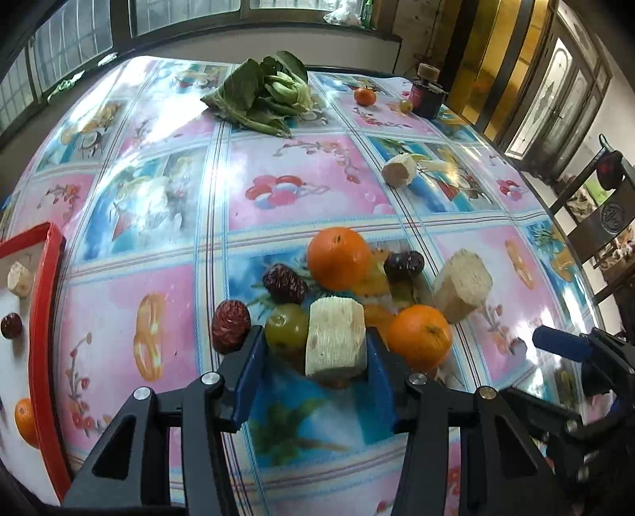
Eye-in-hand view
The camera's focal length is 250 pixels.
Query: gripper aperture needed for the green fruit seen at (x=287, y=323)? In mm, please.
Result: 22 mm
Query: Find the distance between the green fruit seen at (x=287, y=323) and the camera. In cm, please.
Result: 11 cm
